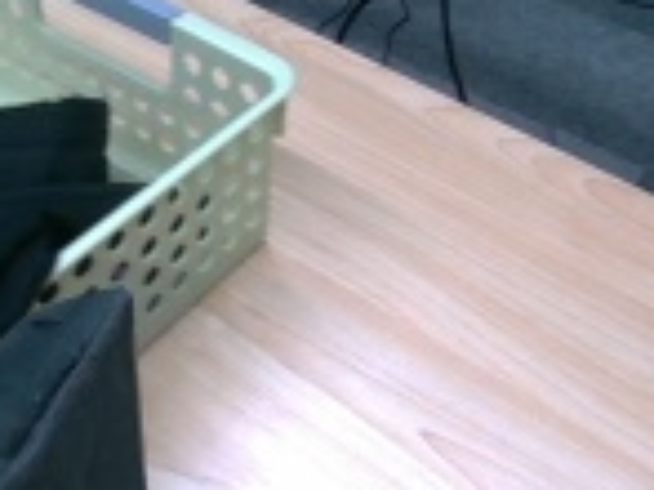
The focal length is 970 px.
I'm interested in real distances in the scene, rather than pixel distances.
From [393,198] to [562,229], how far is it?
7.9cm

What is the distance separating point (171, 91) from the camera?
0.413m

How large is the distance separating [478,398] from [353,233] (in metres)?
0.099

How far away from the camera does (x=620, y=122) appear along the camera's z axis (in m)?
1.580

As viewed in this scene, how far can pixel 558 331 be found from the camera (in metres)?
0.397

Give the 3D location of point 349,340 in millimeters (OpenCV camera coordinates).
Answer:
(10, 39, 389)

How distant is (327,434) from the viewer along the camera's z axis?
35.7 centimetres

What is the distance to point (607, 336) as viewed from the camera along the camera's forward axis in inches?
15.62

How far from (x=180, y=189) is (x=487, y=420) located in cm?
14.3

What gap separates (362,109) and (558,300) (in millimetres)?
150

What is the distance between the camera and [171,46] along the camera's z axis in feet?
1.315

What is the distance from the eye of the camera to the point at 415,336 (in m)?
0.392

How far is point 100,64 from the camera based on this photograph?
0.433 meters

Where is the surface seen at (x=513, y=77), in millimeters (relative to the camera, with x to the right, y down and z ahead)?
(321, -284, 1651)

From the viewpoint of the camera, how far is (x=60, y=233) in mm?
311

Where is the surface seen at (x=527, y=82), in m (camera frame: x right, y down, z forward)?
(0.343, -0.275, 1.646)

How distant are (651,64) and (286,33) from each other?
1321mm
